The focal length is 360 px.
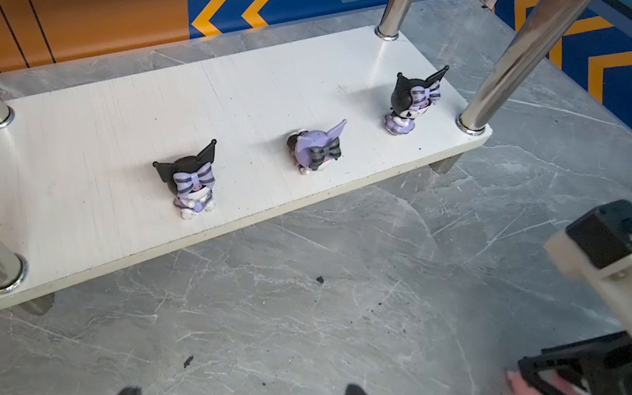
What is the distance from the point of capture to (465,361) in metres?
0.356

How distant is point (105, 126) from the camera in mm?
314

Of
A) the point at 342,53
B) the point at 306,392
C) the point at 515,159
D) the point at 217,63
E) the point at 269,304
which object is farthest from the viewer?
the point at 515,159

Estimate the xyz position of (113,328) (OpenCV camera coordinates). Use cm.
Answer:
(-17.9, 10.9, 28.3)

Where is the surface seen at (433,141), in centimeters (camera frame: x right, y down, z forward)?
(11.6, -5.4, 40.4)

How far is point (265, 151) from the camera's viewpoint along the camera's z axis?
345 mm

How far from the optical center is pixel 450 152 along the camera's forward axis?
0.412 m

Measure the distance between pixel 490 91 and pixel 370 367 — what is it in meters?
0.269

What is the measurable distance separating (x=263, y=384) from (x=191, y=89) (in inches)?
11.01

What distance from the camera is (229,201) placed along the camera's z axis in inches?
12.04

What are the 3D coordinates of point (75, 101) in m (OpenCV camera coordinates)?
(-0.244, -0.092, 0.321)

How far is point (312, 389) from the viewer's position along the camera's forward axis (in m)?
0.306

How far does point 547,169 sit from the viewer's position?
522mm

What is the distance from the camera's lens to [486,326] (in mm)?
381

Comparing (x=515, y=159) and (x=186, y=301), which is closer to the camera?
(x=186, y=301)

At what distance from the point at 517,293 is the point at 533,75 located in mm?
369

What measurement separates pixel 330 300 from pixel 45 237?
0.257m

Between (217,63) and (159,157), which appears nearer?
(159,157)

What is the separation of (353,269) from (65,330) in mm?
275

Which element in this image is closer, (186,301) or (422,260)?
(186,301)

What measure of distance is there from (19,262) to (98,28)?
0.362 m

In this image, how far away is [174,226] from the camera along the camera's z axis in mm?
280

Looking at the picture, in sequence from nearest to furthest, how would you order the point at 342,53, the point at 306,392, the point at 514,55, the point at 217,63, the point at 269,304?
the point at 306,392
the point at 269,304
the point at 514,55
the point at 217,63
the point at 342,53
